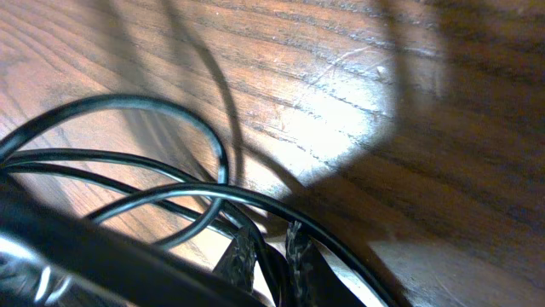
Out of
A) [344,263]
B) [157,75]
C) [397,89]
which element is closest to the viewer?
[397,89]

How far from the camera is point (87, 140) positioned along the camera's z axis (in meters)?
0.167

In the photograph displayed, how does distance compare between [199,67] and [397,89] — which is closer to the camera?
[397,89]

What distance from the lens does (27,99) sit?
0.204 m

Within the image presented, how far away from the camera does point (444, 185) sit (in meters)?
0.063

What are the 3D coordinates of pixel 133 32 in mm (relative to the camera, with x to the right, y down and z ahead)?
(-54, -47, 109)

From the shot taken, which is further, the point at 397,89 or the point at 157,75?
the point at 157,75

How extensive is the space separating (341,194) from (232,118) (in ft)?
0.141

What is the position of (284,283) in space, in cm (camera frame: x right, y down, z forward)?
(0.5, 4.4, 9.3)

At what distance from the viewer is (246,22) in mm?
78

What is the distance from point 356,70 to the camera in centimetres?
6.6

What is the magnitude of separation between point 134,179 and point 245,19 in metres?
0.110

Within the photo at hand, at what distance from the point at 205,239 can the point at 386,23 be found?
4.25 inches

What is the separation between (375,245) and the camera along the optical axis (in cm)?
7.8

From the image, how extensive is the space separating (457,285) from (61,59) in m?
0.202

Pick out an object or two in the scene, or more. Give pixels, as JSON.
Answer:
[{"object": "black cable strand", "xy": [271, 257]}]

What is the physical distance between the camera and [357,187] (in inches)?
2.97

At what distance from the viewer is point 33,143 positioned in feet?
0.706
